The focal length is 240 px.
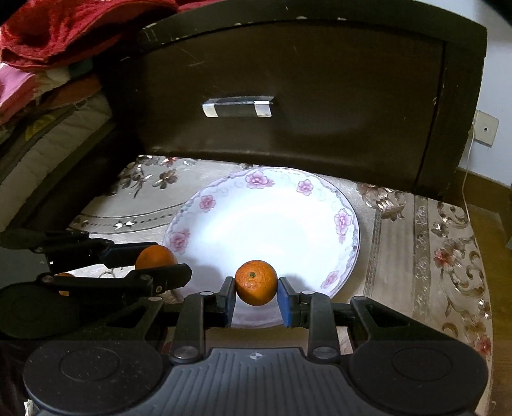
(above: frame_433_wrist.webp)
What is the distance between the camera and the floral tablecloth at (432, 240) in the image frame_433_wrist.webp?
The camera is 19.9cm from the floral tablecloth at (432, 240) in the image frame_433_wrist.webp.
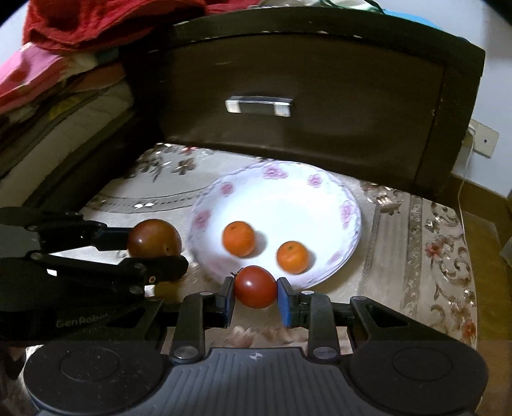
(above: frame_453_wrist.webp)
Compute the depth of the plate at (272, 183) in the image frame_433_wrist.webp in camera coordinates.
Somewhere near 26.5cm.
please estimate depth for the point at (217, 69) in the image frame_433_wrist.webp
It's 23.4cm away.
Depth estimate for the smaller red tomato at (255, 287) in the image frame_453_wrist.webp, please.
Approximately 12.8cm.
